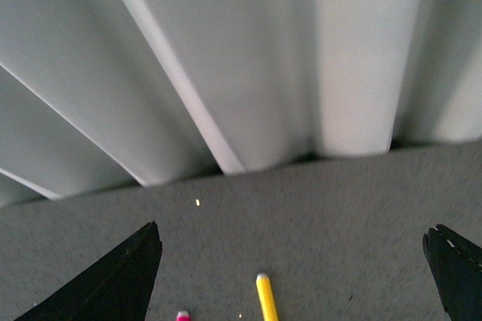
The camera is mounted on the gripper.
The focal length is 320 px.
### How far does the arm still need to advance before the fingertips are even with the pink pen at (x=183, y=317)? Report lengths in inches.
6.6

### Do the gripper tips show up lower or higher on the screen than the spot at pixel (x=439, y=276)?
higher

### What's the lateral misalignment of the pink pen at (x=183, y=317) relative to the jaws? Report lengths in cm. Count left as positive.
+10.3

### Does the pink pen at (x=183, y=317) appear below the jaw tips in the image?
yes

